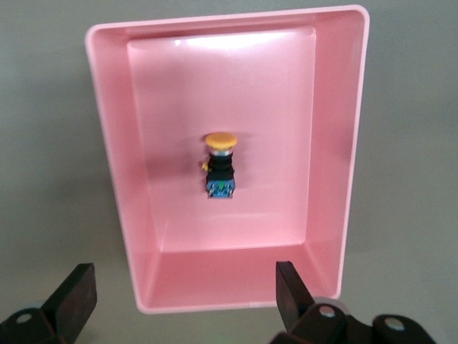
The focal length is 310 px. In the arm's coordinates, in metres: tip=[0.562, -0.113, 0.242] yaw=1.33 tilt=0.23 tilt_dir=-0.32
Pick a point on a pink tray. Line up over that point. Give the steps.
Pink tray: pixel (273, 78)
Going straight down, the gripper lands at: (199, 138)
Error right in the picture ≈ 0.091 m
Error up in the picture ≈ 0.074 m
Picture right, in the arm's axes = (cos(yaw), sin(yaw)) = (cos(1.33), sin(1.33)) = (0.238, 0.971)
Picture up, in the arm's axes = (-sin(yaw), cos(yaw)) = (-0.971, 0.238)
Move = error right × picture right + error up × picture up = 0.091 × (0.238, 0.971) + 0.074 × (-0.971, 0.238) = (-0.050, 0.106) m
New position = tip + move = (0.562, -0.113) + (-0.050, 0.106) = (0.512, -0.007) m
Length of the move = √((-0.050)² + 0.106²) = 0.117 m
Already lined up (within 0.02 m)? 0.117 ≥ 0.02, so no
